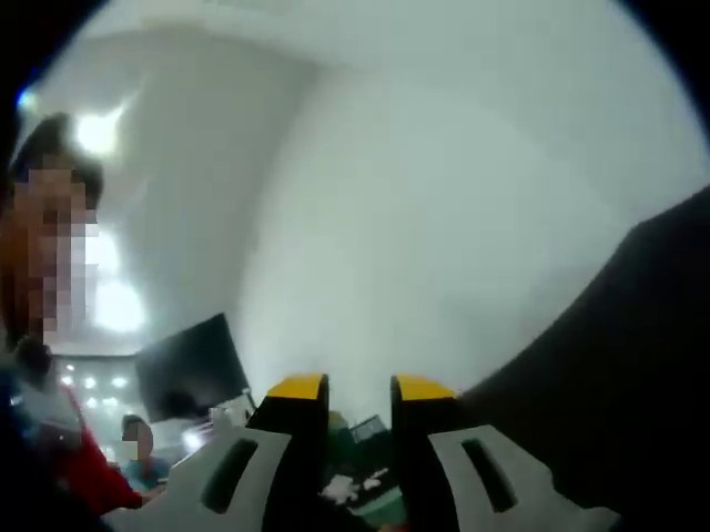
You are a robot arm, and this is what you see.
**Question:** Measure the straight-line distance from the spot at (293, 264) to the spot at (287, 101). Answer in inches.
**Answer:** 40.4 inches.

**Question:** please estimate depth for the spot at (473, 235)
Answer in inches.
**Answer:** 22.3 inches.

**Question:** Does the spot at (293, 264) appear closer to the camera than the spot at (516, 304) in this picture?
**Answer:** No.

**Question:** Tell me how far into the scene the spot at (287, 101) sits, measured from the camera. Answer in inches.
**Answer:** 45.4 inches.

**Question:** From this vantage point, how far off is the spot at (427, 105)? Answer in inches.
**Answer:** 24.1 inches.

